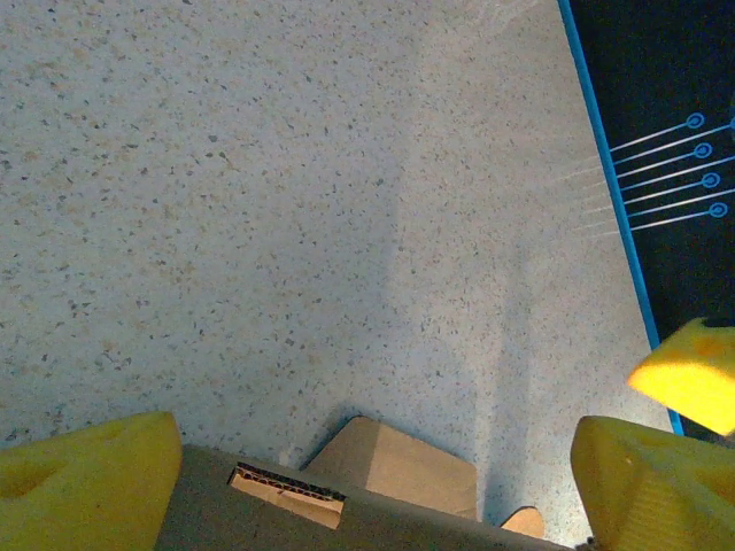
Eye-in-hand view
Operator: Say the depth of the cardboard at pixel [391, 466].
1: 0.534 m
2: 1.157 m
3: 0.246 m
Robot: 3: 0.246 m
Operator: Report the depth difference of point [525, 220] with respect to point [463, 300].
1: 0.079 m
2: 0.044 m
Robot: 1: 0.079 m
Operator: is point [682, 410] nearer to camera compared to point [130, 513]
1: Yes
2: No
Robot: 2: No
Operator: How far is the cardboard at pixel [391, 466] located from point [153, 356]?
1: 0.033 m
2: 0.140 m
3: 0.086 m
4: 0.053 m
Robot: 2: 0.140 m
Operator: is point [153, 356] nearer to camera compared to point [490, 441]
1: No
2: Yes
Robot: 2: Yes
Operator: please estimate depth for point [481, 199]
1: 0.360 m
2: 0.199 m
3: 0.649 m
Robot: 1: 0.360 m
Operator: What is the distance between point [130, 513] and point [481, 199], measured point to point?
1: 0.127 m
2: 0.204 m
3: 0.329 m
4: 0.529 m
Robot: 3: 0.329 m
